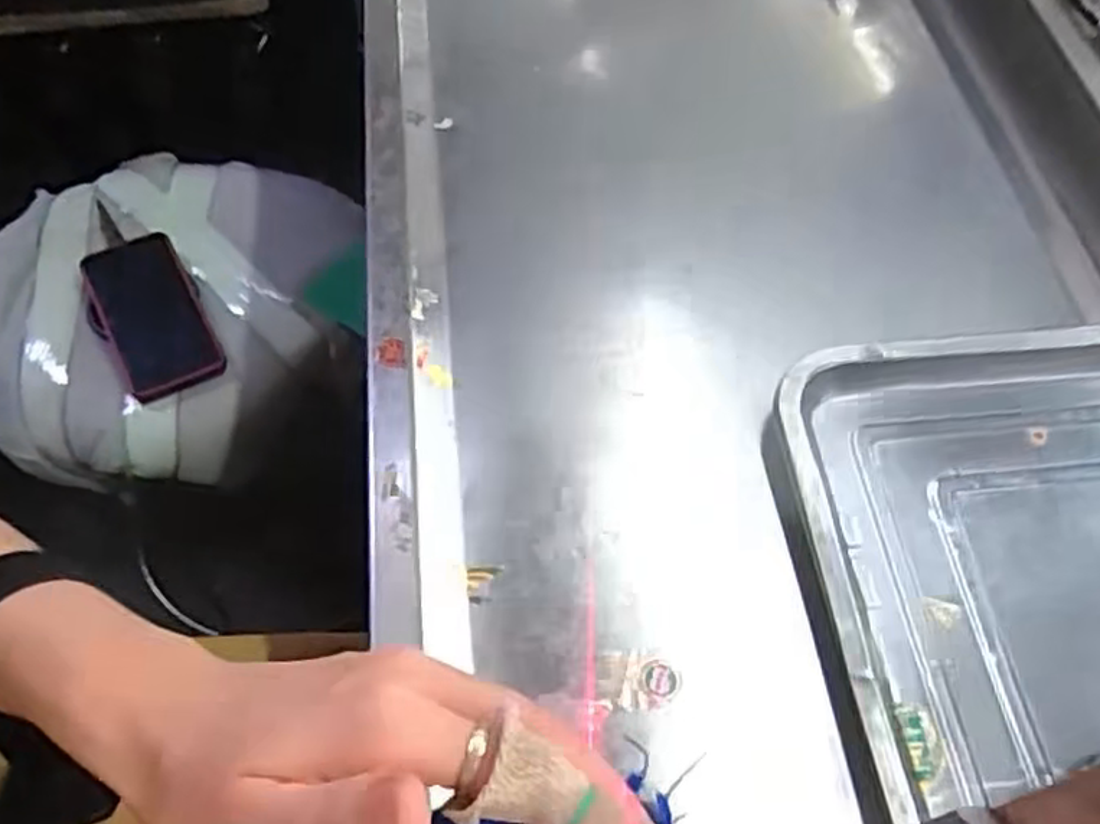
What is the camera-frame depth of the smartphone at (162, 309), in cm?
78.7
